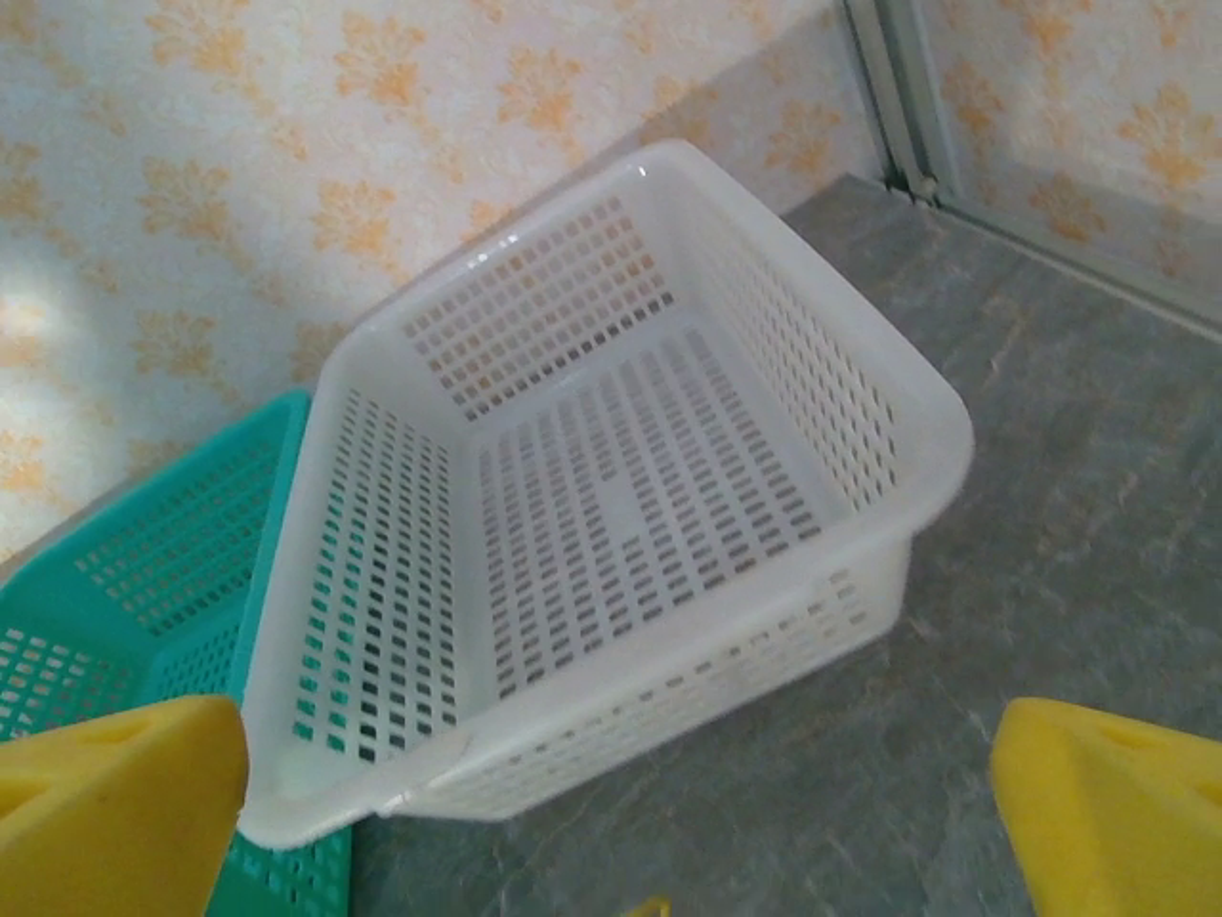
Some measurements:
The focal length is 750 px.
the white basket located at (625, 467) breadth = 26.4 centimeters
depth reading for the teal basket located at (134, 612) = 51.9 centimeters
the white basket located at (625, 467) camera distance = 42.1 centimeters
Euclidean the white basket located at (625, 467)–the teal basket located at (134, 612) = 37.2 centimeters
